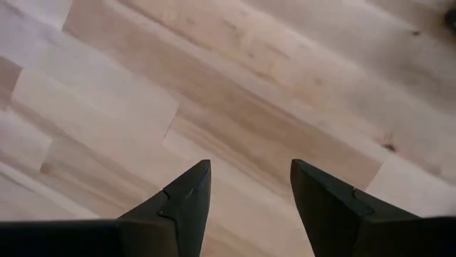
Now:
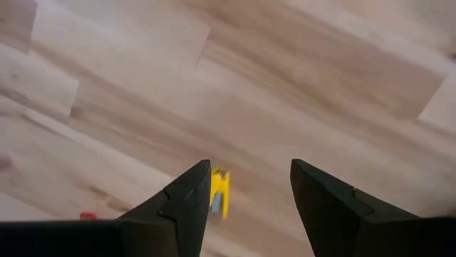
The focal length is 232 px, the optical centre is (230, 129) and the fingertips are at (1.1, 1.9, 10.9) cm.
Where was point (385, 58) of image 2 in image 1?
[333, 143]
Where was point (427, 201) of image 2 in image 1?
out of view
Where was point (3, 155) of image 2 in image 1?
out of view
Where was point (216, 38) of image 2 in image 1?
[185, 115]
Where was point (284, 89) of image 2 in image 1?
[243, 164]
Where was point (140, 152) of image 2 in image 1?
[107, 211]
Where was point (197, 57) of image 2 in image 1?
[166, 128]
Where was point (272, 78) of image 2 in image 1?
[233, 153]
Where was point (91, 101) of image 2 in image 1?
[63, 160]
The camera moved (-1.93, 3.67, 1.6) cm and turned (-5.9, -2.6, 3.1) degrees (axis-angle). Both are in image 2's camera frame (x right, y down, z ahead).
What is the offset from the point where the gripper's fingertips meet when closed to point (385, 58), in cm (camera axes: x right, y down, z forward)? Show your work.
Match in image 1: (333, 143)
Lens distortion: small
Corrected for the turn = (333, 143) rotated by (5.9, 2.6, -3.1) degrees = (346, 113)
Disparity in y = 113 − 58 = 55 px
Pixels from centre = 113 − 129 = -16 px
Depth = (focal length × move down − pixels from centre × move ahead) ÷ disparity = (232 × 3.67 − (-16) × 1.6) ÷ 55 = (851.44 − (-25.6)) ÷ 55 = 877.04 ÷ 55 = 15.9 cm
Right of the camera ≈ 10.8 cm
Down from the camera ≈ -4.9 cm
From the fingertips = (right, down, depth) − fingertips = (10.8, -4.9, 15.9) − (1.1, 1.9, 10.9) = (9.7, -6.8, 5.0) cm
Between the fingers? no
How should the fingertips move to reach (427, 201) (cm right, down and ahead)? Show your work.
Match in image 1: out of view, so can't triangulate
Estimated depth ≈ 16.8 cm
Right of the camera ≈ 14.5 cm
Down from the camera ≈ 5.3 cm
From the fingertips = (right, down, depth) − fingertips = (14.5, 5.3, 16.8) − (1.1, 1.9, 10.9) = (13.4, 3.4, 5.9) cm
Between the fingers? no
